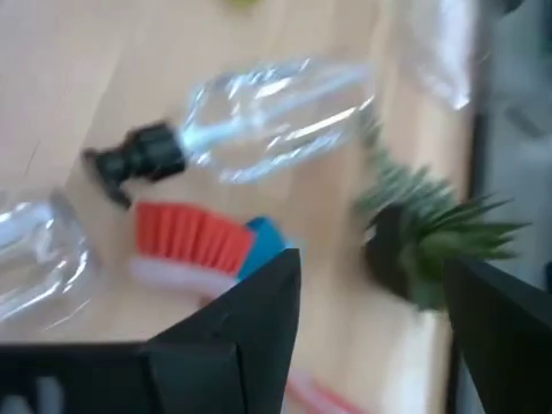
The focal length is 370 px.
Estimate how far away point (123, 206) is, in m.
0.21
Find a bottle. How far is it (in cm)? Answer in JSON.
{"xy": [274, 114], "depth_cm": 29.6}
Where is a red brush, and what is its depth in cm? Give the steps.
Location: (186, 235)
Edge pixels: (136, 223), (250, 248)
Apparent size = √((250 - 136)² + (248 - 223)²) = 117 px
Actual size ≈ 6.5 cm
Distance = focal length · actual size / apparent size = 370 · 6.5 / 117 = 20.6 cm
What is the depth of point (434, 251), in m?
0.26
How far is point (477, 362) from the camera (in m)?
0.08
